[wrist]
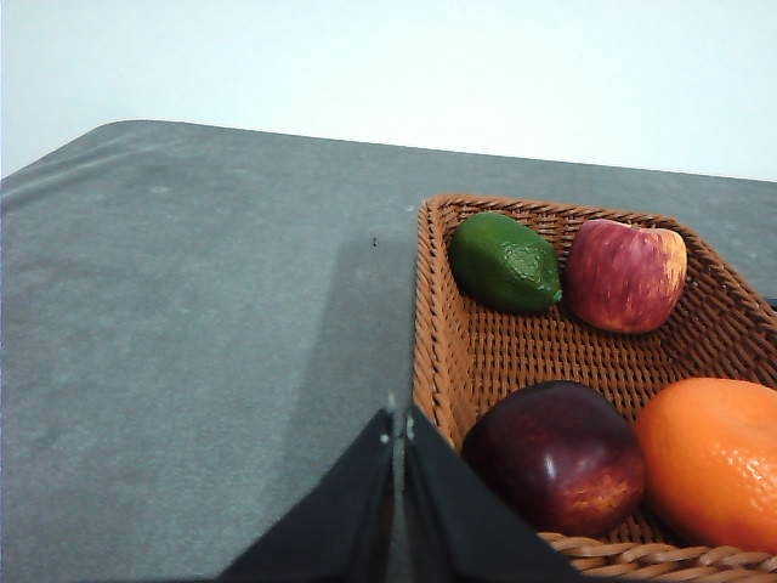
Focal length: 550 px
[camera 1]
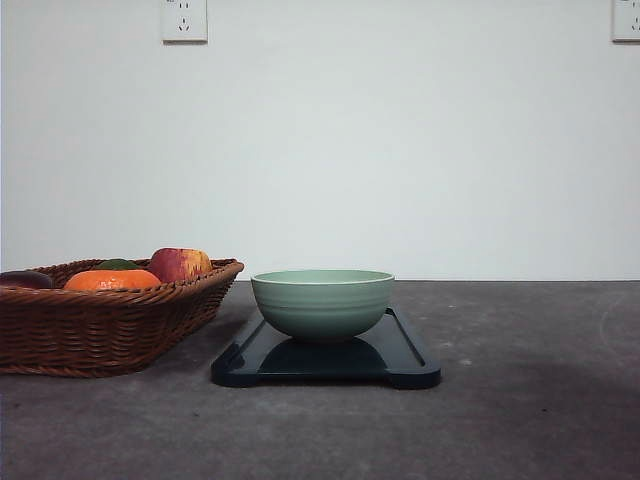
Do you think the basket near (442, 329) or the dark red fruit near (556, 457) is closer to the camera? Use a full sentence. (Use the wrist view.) Of the two, the basket near (442, 329) and the dark red fruit near (556, 457), the one nearest the camera is the dark red fruit.
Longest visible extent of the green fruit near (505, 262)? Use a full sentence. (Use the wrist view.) In real life, the green fruit near (505, 262) is about 83 mm long.
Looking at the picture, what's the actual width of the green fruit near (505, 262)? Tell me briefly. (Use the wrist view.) In reality, the green fruit near (505, 262) is 59 mm wide.
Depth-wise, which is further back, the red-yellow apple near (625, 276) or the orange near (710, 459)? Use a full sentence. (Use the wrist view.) As for the red-yellow apple near (625, 276) and the orange near (710, 459), the farther away is the red-yellow apple.
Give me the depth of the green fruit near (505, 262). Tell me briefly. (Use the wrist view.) The green fruit near (505, 262) sits 350 mm from the camera.
